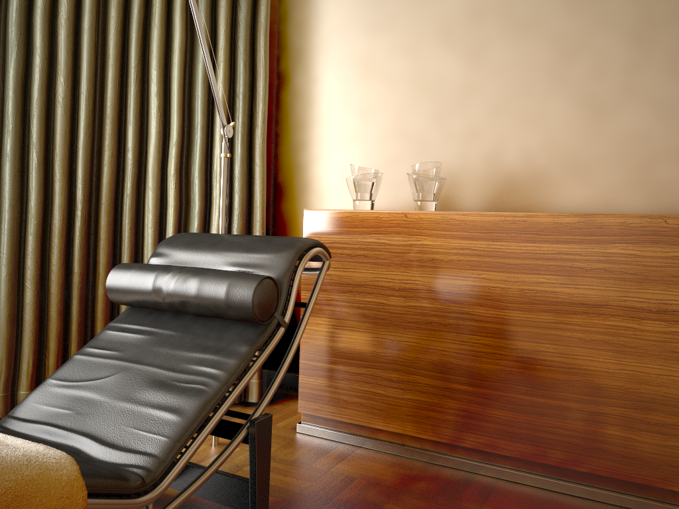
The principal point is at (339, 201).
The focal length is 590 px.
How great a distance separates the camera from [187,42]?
274 cm

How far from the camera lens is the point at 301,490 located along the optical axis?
1850 millimetres

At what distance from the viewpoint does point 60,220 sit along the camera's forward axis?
8.15 ft

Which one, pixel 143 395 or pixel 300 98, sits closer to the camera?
pixel 143 395

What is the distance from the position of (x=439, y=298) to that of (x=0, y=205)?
182cm

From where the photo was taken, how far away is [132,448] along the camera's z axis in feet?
4.27

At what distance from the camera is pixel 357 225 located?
2.25 m

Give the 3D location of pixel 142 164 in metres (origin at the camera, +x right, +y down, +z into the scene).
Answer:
(-0.91, -0.17, 2.70)

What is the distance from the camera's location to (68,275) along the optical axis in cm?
257

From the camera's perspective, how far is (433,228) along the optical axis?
2102mm

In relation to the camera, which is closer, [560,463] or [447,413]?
[560,463]

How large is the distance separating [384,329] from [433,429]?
1.26 ft

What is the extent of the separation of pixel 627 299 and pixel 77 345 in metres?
2.16

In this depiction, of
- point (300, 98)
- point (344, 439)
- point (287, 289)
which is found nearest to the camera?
point (287, 289)

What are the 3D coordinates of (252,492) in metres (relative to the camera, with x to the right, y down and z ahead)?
(-0.22, 0.74, 1.49)

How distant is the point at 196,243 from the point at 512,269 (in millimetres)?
1049

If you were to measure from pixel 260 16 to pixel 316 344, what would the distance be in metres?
1.53

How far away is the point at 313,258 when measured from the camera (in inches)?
75.4

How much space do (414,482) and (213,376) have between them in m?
0.88

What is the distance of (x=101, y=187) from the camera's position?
2.58 meters

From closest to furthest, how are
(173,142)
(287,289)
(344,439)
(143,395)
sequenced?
(143,395)
(287,289)
(344,439)
(173,142)

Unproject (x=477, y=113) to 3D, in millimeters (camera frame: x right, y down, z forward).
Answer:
(585, -375, 2491)
